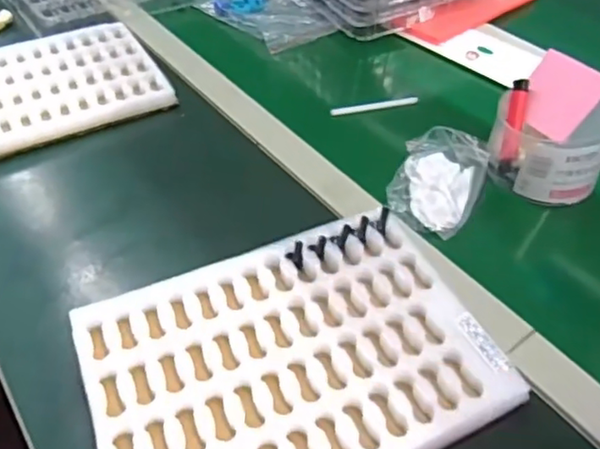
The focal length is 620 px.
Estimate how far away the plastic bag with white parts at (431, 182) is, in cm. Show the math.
Opposite edges: (459, 130), (416, 231)
True span ≈ 10.6 cm
Apparent span = √((459 − 416)² + (231 − 130)²) = 110 px
Depth = focal length × true span ÷ apparent span = 620 × 10.6 ÷ 110 = 59.7 cm
